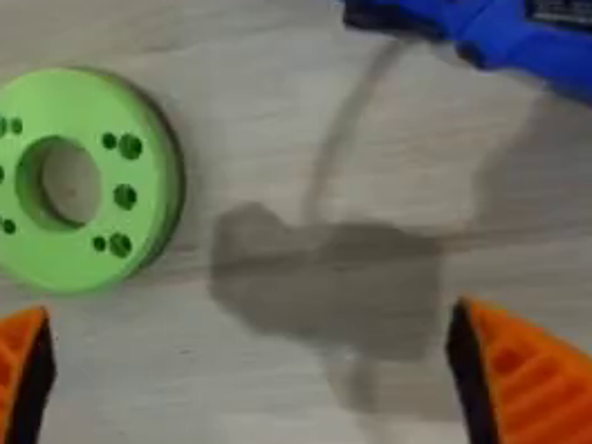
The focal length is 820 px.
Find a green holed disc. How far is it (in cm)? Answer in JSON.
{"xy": [72, 106], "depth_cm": 31.5}
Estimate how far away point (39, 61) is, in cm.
33.6
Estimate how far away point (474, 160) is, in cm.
29.6
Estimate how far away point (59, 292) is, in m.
0.333
